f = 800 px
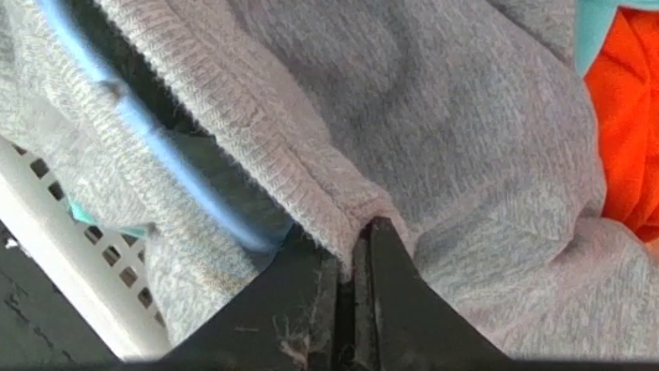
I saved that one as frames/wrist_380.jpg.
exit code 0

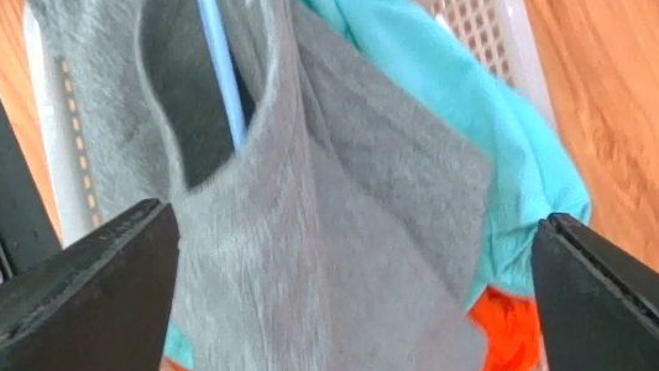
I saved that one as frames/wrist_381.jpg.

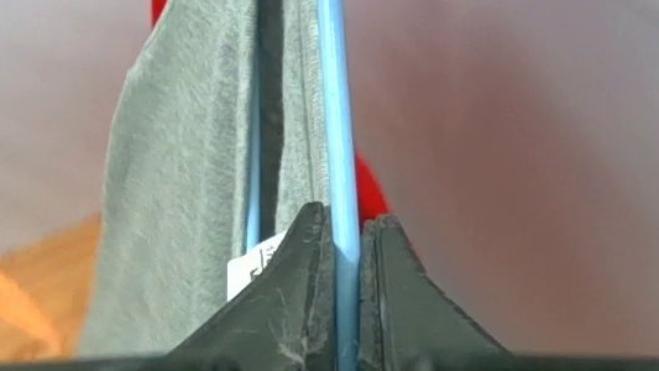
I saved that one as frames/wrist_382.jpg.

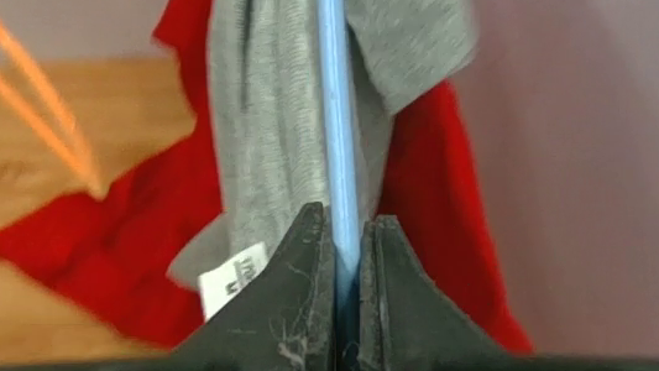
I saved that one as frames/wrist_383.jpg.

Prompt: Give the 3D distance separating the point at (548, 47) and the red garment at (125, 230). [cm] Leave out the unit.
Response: 41.6

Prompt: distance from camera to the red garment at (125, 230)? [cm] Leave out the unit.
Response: 74.6

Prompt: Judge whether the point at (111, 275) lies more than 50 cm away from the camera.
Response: Yes

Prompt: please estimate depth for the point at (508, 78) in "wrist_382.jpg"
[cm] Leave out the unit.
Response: 54.2

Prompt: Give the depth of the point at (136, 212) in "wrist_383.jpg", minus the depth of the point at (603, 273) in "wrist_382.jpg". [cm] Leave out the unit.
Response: 23.5

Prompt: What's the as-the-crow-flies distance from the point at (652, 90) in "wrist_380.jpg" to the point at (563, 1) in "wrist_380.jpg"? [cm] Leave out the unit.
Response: 7.8

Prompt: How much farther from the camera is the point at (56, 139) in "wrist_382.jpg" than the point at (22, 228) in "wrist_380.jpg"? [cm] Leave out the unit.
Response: 58.9

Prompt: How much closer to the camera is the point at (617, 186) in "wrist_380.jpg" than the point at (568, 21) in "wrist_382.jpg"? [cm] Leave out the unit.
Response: 16.0

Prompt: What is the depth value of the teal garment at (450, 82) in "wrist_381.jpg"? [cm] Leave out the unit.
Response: 43.3

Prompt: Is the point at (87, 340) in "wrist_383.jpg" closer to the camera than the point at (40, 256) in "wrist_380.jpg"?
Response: No

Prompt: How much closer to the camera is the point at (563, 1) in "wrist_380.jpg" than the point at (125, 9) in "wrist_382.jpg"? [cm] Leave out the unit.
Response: 58.3

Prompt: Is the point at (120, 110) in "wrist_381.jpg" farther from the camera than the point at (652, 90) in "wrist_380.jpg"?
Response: Yes

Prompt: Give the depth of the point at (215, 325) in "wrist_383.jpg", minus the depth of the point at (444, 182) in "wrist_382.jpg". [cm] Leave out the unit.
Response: -60.1

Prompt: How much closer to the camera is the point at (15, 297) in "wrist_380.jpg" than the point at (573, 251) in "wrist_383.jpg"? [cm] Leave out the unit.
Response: 13.0

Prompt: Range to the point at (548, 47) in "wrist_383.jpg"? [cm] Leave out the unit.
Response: 55.6

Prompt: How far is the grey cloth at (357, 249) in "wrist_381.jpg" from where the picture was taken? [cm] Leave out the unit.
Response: 37.8

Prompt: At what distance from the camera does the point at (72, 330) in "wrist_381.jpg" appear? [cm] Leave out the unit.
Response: 9.8

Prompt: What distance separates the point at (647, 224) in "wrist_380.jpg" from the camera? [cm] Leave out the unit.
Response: 31.0

